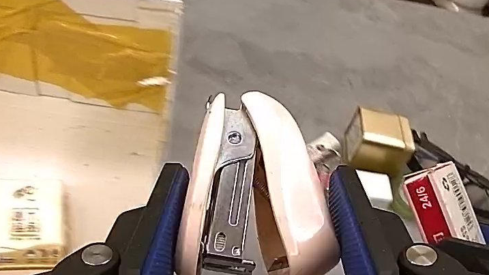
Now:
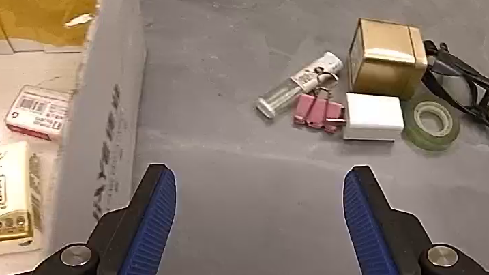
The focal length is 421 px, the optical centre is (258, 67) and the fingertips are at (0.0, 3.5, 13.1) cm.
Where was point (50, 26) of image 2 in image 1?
[83, 78]
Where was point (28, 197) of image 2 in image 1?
[62, 232]
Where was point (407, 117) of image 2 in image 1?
[394, 192]
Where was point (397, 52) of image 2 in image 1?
[389, 138]
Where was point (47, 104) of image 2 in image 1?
[74, 150]
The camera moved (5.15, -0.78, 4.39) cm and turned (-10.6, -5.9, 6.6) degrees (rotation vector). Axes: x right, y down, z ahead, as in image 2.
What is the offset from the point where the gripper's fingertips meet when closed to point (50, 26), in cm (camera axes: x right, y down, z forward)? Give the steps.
In image 1: (83, 78)
Lens distortion: too large to triangulate
Depth ≈ 31.7 cm
Right of the camera ≈ -17.3 cm
Down from the camera ≈ -3.4 cm
From the fingertips = (right, down, depth) - fingertips = (-17.3, -3.4, 31.7) - (0.0, 3.5, 13.1) = (-17.3, -6.9, 18.6) cm
If I closed now, would that point be between the fingertips? no
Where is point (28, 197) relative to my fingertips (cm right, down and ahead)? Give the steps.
In image 1: (62, 232)
Lens distortion: too large to triangulate
Depth ≈ 23.0 cm
Right of the camera ≈ -14.7 cm
Down from the camera ≈ 8.3 cm
From the fingertips = (right, down, depth) - fingertips = (-14.7, 8.3, 23.0) - (0.0, 3.5, 13.1) = (-14.7, 4.8, 9.9) cm
If I closed now, would that point be between the fingertips? no
